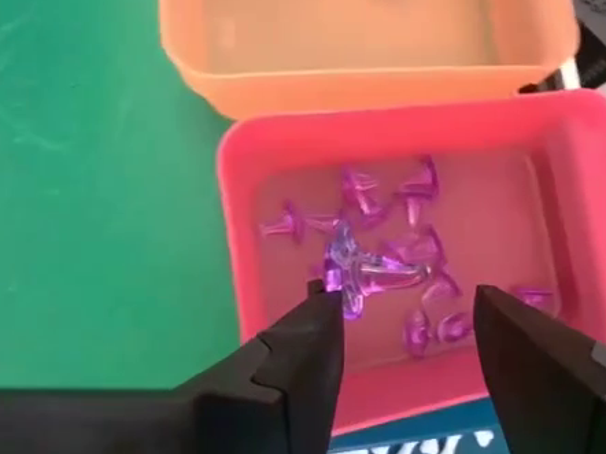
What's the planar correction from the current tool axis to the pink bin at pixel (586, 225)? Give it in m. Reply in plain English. The sideways and vertical offset from the gripper's axis to the pink bin at pixel (586, 225) is 0.104m right and 0.026m down.
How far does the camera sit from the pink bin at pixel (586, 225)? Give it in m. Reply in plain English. The range from the camera to the pink bin at pixel (586, 225) is 0.233m.
